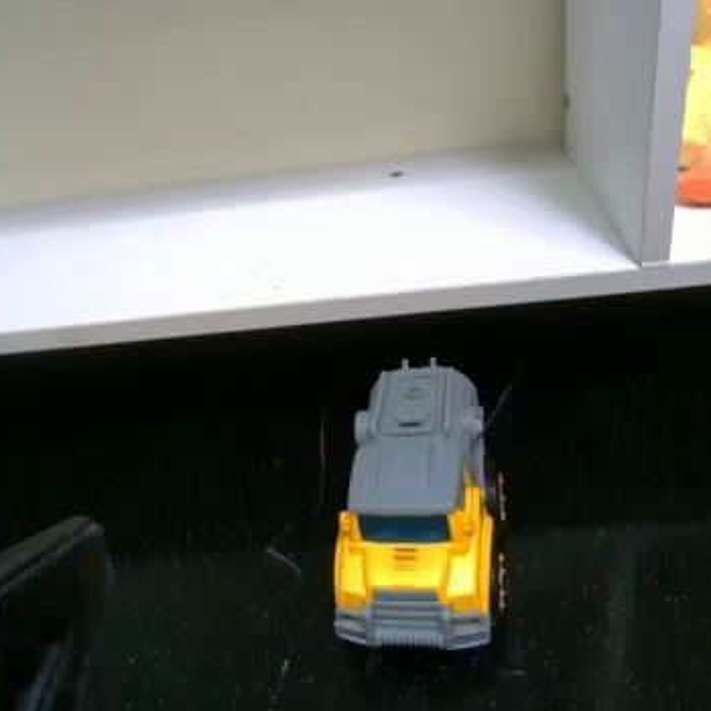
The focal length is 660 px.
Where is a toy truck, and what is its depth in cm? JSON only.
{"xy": [419, 547], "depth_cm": 23.1}
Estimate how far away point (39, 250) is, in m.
0.405
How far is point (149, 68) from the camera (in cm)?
42.5
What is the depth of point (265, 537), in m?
0.316
